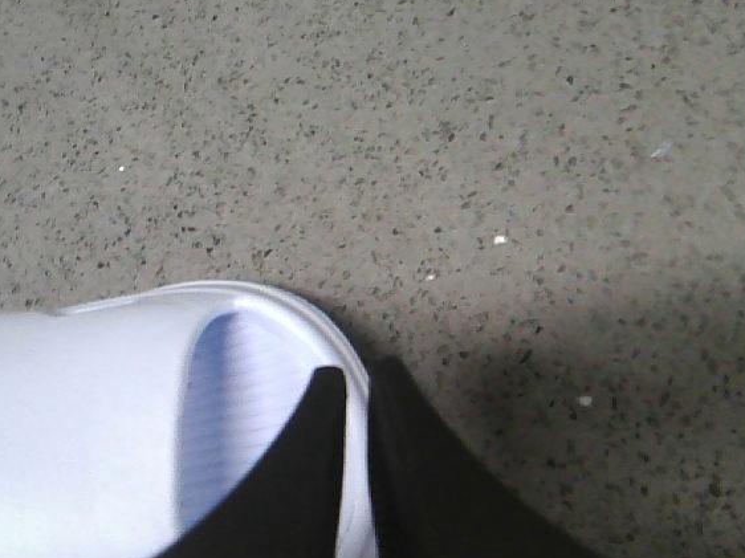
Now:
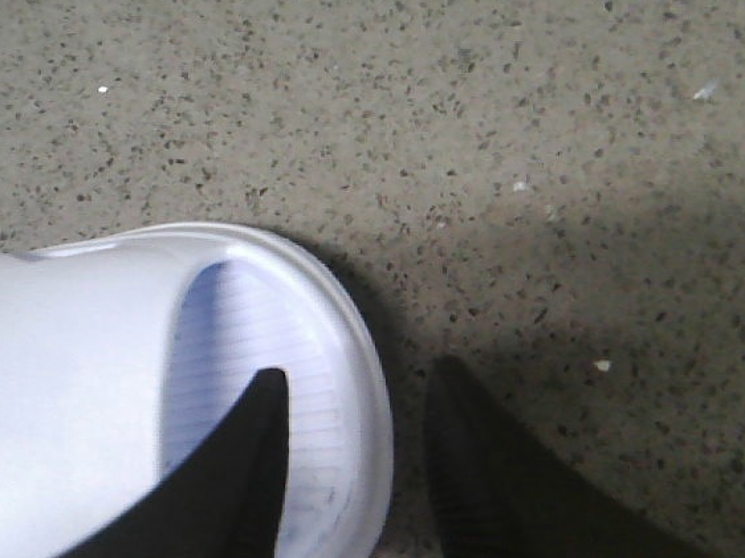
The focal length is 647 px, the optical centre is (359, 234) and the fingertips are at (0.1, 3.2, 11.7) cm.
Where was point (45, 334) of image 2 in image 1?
[69, 381]
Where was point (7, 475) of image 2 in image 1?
[30, 514]
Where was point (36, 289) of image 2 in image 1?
[61, 342]
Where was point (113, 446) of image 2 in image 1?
[131, 485]
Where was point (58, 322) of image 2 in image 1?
[82, 370]
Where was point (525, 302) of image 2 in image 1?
[511, 345]
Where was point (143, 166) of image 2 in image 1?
[158, 234]
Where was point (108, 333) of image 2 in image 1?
[126, 378]
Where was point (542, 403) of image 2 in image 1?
[532, 438]
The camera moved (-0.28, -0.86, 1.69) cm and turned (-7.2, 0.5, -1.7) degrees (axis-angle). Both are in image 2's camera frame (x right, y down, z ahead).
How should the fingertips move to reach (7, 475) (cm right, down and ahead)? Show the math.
Same point in image 1: (30, 514)
Lens distortion: small
With the camera's turn undone = (30, 514) rotated by (7.2, -0.5, 1.7) degrees = (31, 414)
Disparity in y = 414 - 475 = -61 px
Pixels from centre = 414 - 234 = 180 px
Depth = (focal length · move down - pixels from centre · move ahead) / disparity = (647 · (-0.86) - 180 · 1.69) / (-61) = (-556.42 - 304.2) / (-61) = -860.62 / (-61) = 14.1 cm
Right of the camera = (x - centre x) · depth / focal length = (7 - 359) · 14.1 / 647 = -7.7 cm
Down from the camera = (y - centre y) · depth / focal length = (475 - 234) · 14.1 / 647 = 5.3 cm
From the fingertips = (right, down, depth) - fingertips = (-7.7, 5.3, 14.1) - (0.1, 3.2, 11.7) = (-7.8, 2.1, 2.4) cm
Is that point where the fingertips would close? no
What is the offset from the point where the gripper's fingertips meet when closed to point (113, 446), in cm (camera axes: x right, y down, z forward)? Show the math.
Same point in image 1: (131, 485)
Lens distortion: small
With the camera's turn undone = (131, 485) rotated by (7.2, -0.5, 1.7) degrees = (128, 389)
Disparity in y = 389 - 446 = -57 px
Pixels from centre = 389 - 234 = 155 px
Depth = (focal length · move down - pixels from centre · move ahead) / disparity = (647 · (-0.86) - 155 · 1.69) / (-57) = (-556.42 - 261.95) / (-57) = -818.37 / (-57) = 14.4 cm
Right of the camera = (x - centre x) · depth / focal length = (113 - 359) · 14.4 / 647 = -5.5 cm
Down from the camera = (y - centre y) · depth / focal length = (446 - 234) · 14.4 / 647 = 4.7 cm
From the fingertips = (right, down, depth) - fingertips = (-5.5, 4.7, 14.4) - (0.1, 3.2, 11.7) = (-5.6, 1.5, 2.7) cm
Is that point where the fingertips would close? no
